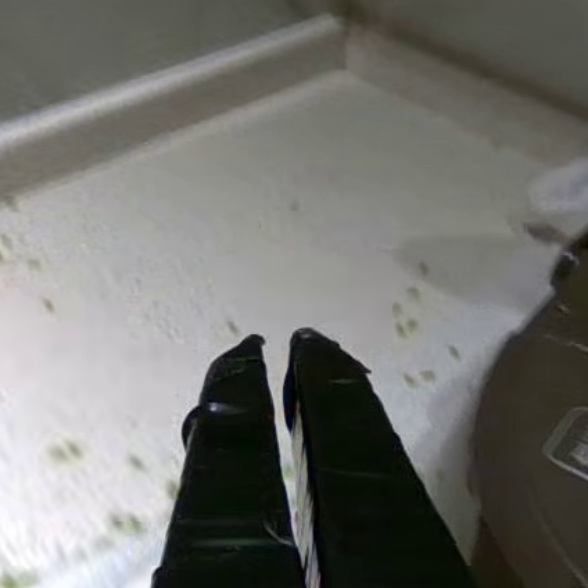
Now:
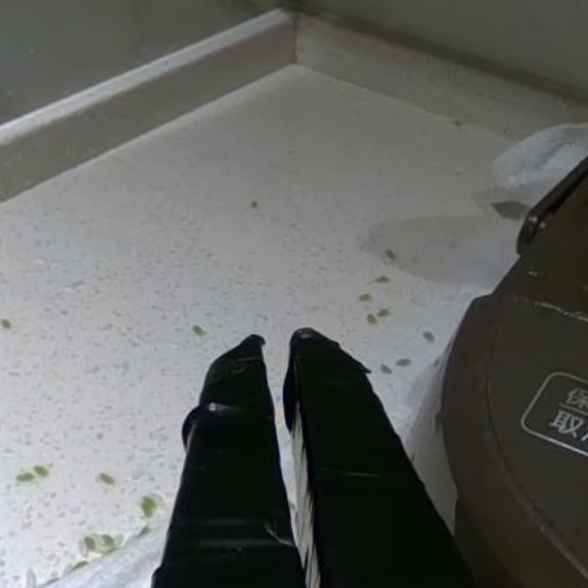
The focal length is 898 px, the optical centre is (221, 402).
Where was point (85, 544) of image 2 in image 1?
[111, 522]
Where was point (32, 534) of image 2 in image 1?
[62, 508]
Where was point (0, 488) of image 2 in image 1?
[34, 462]
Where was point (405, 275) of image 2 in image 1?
[436, 290]
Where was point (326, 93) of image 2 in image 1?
[371, 103]
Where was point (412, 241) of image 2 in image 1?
[444, 257]
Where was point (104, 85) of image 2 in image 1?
[157, 78]
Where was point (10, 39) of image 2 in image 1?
[72, 28]
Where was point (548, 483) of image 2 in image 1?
[566, 509]
